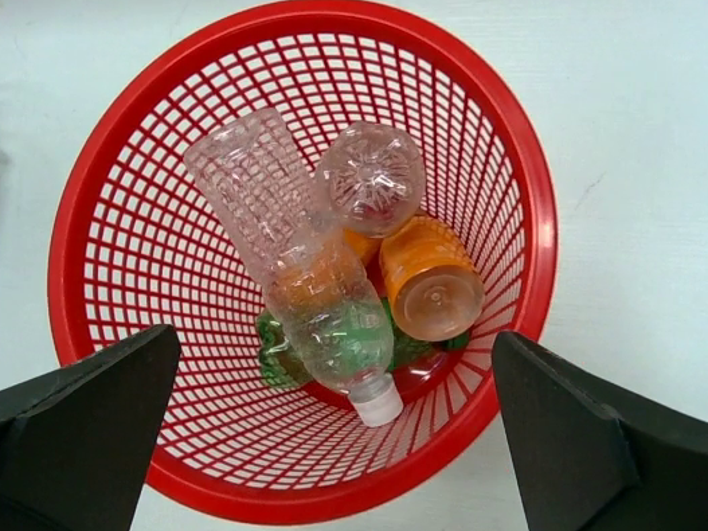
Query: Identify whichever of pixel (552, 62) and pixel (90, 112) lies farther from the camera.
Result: Pixel (90, 112).
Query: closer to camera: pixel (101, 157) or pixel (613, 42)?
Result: Pixel (101, 157).
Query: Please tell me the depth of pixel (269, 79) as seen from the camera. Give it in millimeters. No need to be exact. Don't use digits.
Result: Three hundred nineteen millimetres.
